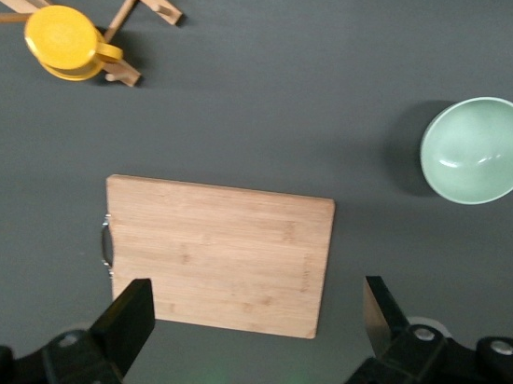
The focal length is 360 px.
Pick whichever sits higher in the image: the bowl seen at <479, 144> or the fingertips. the bowl seen at <479, 144>
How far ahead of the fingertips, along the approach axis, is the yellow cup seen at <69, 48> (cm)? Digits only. 23.7
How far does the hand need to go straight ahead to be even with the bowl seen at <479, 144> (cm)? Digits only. 31.9
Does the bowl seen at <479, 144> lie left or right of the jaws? right
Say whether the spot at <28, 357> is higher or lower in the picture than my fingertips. lower
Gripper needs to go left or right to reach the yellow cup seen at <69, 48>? left
